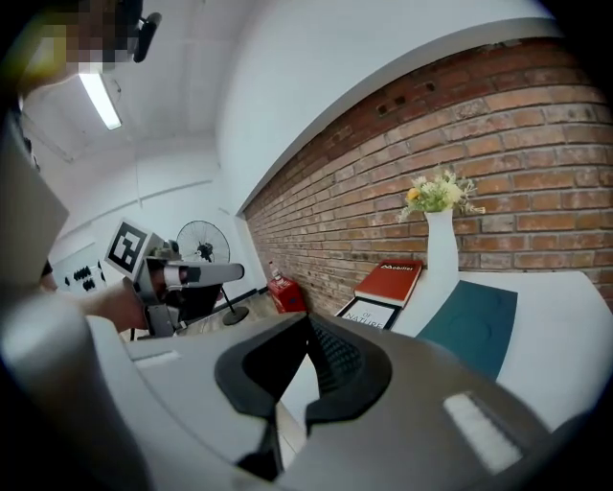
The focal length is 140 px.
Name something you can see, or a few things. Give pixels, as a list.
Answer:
- teal box (477, 324)

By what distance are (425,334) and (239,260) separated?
2601 mm

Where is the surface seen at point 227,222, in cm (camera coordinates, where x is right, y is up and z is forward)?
(-139.6, 36.2, 223.1)

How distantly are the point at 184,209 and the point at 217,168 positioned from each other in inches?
35.28

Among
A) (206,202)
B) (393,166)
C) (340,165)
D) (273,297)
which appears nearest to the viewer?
(393,166)

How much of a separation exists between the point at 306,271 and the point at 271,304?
47.09 inches

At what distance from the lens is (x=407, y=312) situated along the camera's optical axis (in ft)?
1.071

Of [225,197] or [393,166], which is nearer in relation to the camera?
[393,166]

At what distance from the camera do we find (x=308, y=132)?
1.872ft

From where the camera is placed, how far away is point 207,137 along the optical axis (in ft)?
6.286

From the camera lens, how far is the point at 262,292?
251.4 cm

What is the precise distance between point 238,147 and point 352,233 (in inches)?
55.17

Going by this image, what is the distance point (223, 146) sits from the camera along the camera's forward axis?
1642mm

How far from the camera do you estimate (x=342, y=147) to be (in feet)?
1.918

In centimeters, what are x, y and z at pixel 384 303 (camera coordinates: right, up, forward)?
(21.7, -17.6, 38.0)

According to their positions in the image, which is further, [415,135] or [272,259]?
[272,259]

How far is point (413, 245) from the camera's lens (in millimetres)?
496

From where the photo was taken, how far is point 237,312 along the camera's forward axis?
6.378 feet
